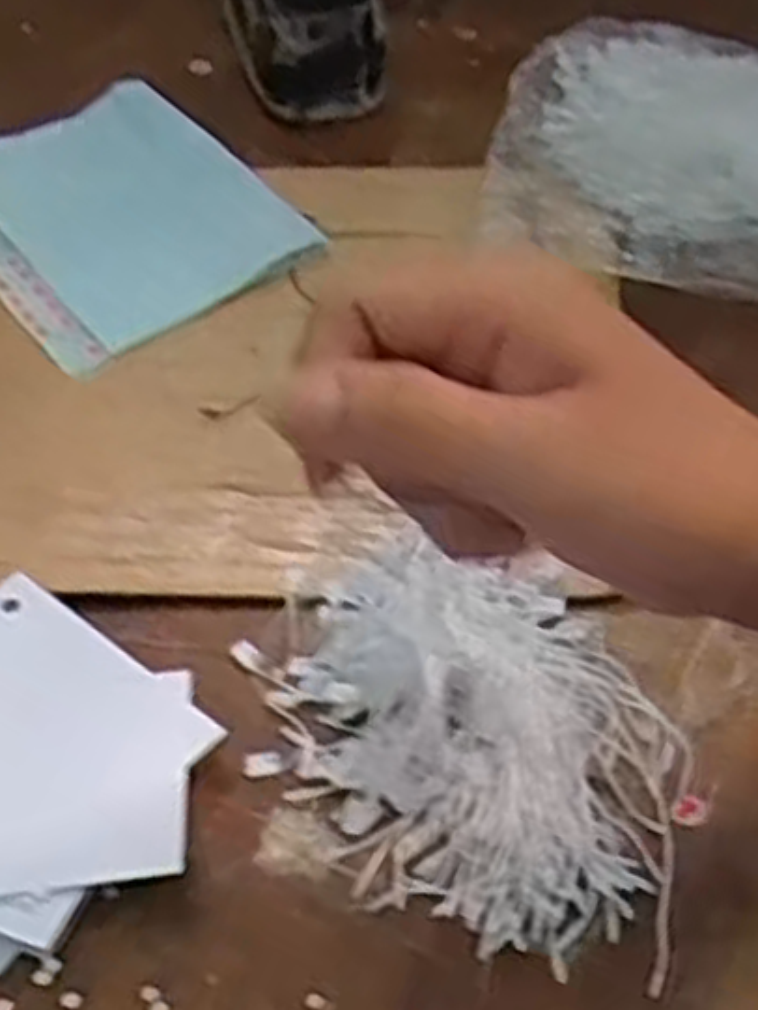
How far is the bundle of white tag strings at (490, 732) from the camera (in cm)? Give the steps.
Edge pixels: (317, 582), (660, 996)
Actual size ≈ 16.7 cm
Size in pixels = √((660 − 317)² + (996 − 582)²) = 538 px
Focal length ≈ 1330 px
Distance from the camera = focal length × actual size ÷ size in pixels = 1330 × 16.7 ÷ 538 = 41.3 cm
